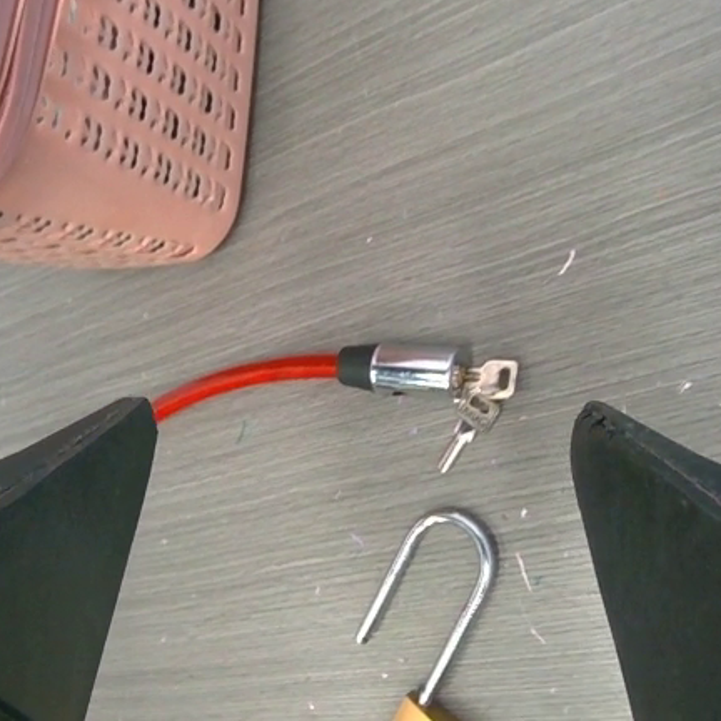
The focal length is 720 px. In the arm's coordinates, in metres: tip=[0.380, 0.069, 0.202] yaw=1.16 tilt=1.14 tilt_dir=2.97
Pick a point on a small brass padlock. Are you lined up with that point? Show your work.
Small brass padlock: pixel (464, 521)
Going straight down, the gripper lands at: (564, 449)
Gap right in the picture ≈ -0.046 m
Gap up in the picture ≈ -0.031 m
Picture right, in the arm's axes = (cos(yaw), sin(yaw)) = (cos(1.16), sin(1.16)) = (0.399, 0.917)
Picture up, in the arm's axes = (-sin(yaw), cos(yaw)) = (-0.917, 0.399)
Move = gap right × picture right + gap up × picture up = -0.046 × (0.399, 0.917) + (-0.031) × (-0.917, 0.399) = (0.010, -0.055) m
Target = tip + move = (0.380, 0.069) + (0.010, -0.055) = (0.390, 0.014) m
Length of the move = √(0.010² + (-0.055)²) = 0.056 m
Lined up (within 0.02 m)? 0.056 ≥ 0.02, so no
